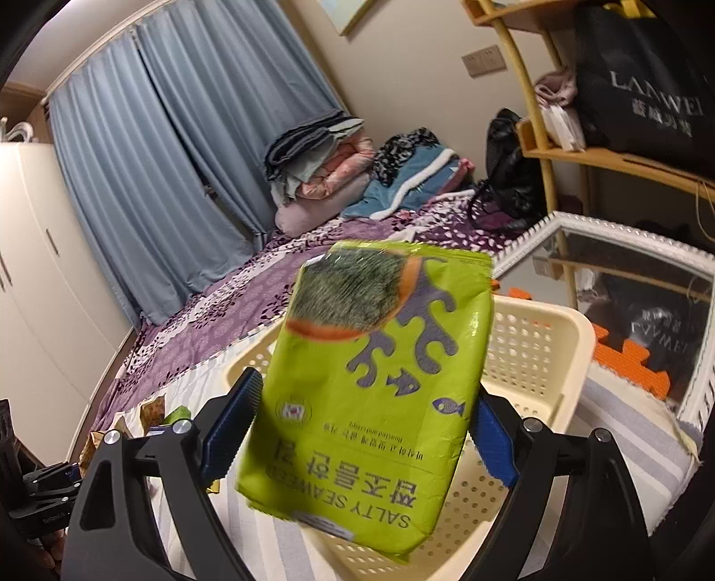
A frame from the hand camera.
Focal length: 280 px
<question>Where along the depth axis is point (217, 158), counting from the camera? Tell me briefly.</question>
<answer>It's roughly 1.3 m from the lens.</answer>
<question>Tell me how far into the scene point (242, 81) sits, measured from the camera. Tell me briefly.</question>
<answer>I'd estimate 1.2 m.</answer>
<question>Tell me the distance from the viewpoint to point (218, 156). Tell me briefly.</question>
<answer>Roughly 1.3 m from the viewpoint.</answer>
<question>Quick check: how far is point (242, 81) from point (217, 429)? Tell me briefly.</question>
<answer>Around 1.9 m, point to point.</answer>
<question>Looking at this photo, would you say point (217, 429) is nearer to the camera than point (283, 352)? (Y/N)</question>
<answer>Y</answer>
